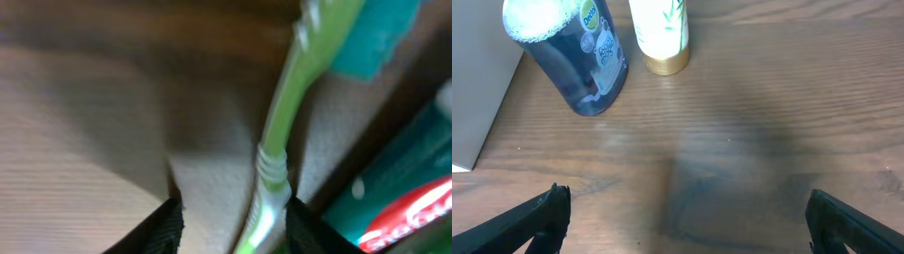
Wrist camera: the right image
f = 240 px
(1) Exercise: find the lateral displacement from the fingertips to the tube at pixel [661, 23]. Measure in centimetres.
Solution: Roughly 2.1 cm to the left.
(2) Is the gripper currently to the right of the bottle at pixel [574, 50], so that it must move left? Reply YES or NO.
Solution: YES
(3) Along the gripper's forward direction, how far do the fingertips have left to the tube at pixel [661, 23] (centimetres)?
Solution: About 13.5 cm.
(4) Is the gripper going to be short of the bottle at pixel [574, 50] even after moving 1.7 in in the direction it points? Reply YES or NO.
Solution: YES
